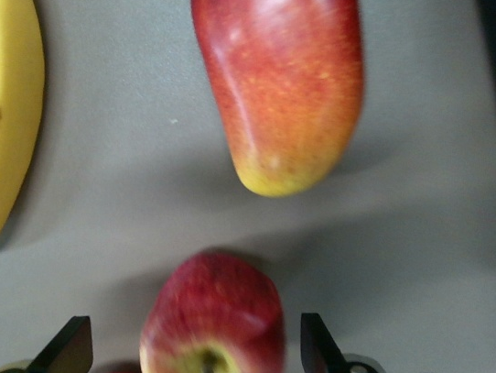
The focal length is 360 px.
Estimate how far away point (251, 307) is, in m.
0.15
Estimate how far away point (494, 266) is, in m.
0.19
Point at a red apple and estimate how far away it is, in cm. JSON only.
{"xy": [212, 337], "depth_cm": 14.7}
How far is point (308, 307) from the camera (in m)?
0.20
